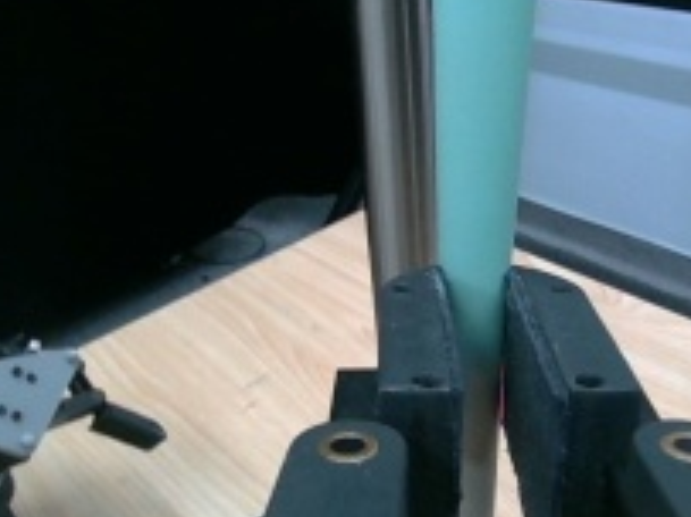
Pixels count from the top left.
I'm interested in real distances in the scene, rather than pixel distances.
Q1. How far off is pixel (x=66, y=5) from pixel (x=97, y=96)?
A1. Approx. 0.6 ft.

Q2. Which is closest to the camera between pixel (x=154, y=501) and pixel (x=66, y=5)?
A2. Pixel (x=154, y=501).

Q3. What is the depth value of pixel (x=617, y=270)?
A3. Approx. 5.6 ft.

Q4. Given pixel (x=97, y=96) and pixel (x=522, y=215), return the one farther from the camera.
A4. Pixel (x=522, y=215).

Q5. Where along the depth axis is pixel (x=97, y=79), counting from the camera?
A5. Approx. 4.8 ft.

